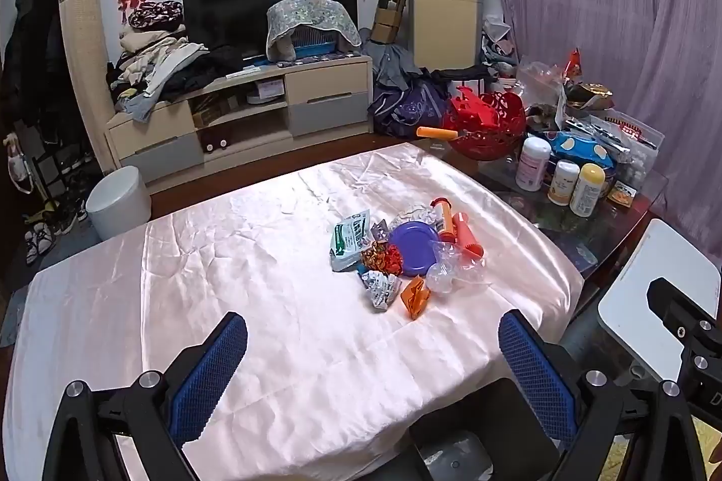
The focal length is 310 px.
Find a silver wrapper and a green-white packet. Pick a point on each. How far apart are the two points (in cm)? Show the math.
Silver wrapper: at (382, 288), depth: about 37.2 cm
Green-white packet: at (350, 240), depth: about 46.6 cm
Offset in the image plane: about 7.2 cm
Depth offset = 46.6 - 37.2 = 9.4 cm
Distance = sqrt(offset in the image plane^2 + depth offset^2) = sqrt(7.2^2 + 9.4^2) = 11.8 cm
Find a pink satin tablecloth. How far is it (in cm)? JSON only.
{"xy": [224, 285], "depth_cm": 41.6}
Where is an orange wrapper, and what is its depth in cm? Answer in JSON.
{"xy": [415, 298], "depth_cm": 37.2}
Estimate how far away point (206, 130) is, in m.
1.442
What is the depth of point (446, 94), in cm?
182.1
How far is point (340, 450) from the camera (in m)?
0.252
